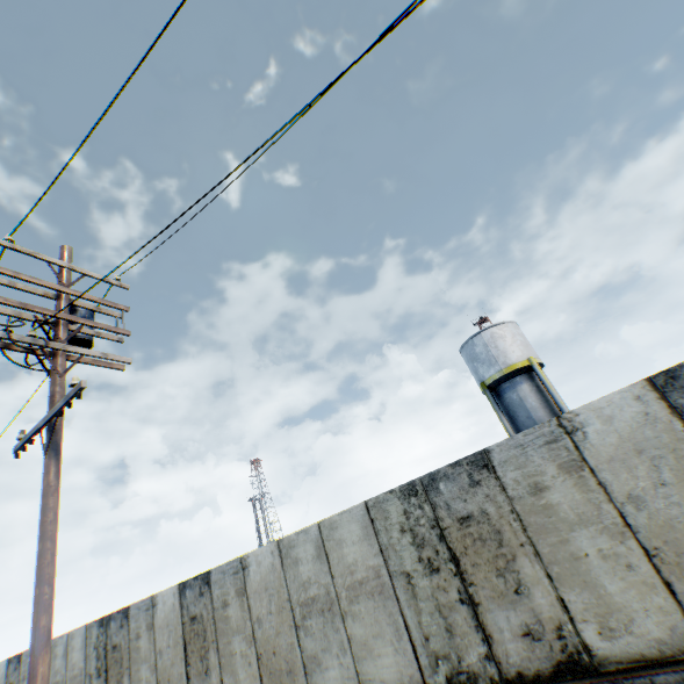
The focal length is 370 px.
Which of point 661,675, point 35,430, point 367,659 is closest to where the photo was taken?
point 661,675

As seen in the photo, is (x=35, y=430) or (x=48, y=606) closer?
(x=48, y=606)

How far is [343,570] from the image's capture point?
695 cm

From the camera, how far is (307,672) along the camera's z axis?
6.84 metres

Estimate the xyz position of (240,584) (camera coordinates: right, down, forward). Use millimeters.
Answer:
(-2273, 5478, 8249)

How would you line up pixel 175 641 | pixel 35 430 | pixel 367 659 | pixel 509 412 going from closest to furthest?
pixel 35 430 → pixel 367 659 → pixel 175 641 → pixel 509 412

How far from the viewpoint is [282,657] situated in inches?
283

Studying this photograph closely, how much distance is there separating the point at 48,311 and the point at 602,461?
9.06 meters

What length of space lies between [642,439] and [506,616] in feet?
10.3

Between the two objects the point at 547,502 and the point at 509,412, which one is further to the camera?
the point at 509,412

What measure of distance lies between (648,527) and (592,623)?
1433mm

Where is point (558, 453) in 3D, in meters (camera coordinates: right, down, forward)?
(3.18, 1.66, 5.52)

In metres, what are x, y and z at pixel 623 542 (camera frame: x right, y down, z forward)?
(3.65, 2.62, 4.86)

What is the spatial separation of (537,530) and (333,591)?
12.8ft

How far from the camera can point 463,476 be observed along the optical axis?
243 inches

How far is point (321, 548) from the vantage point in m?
7.34

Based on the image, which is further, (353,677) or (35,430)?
(353,677)

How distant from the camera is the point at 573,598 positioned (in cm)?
499

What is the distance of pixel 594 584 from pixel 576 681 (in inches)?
47.0

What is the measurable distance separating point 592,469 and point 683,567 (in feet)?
4.32

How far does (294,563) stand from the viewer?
760 cm

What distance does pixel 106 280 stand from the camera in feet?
25.4

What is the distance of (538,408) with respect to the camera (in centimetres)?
2173
